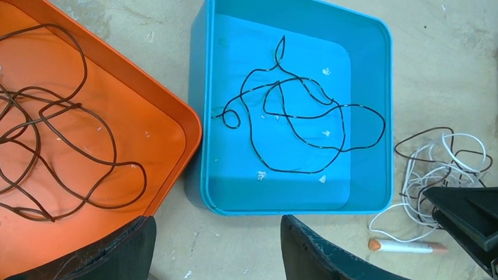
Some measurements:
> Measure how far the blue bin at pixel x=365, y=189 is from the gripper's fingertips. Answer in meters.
0.218 meters, roughly.
